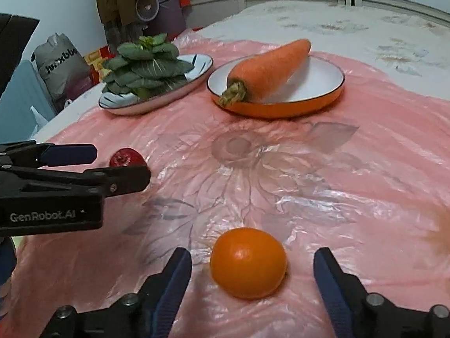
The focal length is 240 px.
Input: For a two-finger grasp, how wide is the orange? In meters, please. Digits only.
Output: 0.040
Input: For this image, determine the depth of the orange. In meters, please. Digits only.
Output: 0.115
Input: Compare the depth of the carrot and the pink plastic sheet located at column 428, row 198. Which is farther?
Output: carrot
